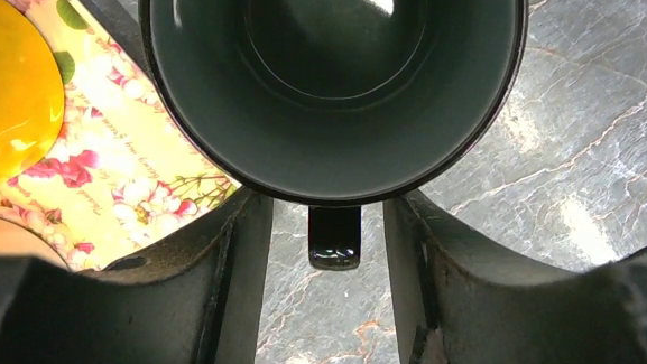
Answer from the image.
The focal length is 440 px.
### If the goal is to get the yellow mug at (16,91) nearer the photo's vertical midline, should I tap its left or right side?
Left.

### On a round trip from its current spot to the yellow mug and back, does the gripper's return leg head left in the camera view?
No.

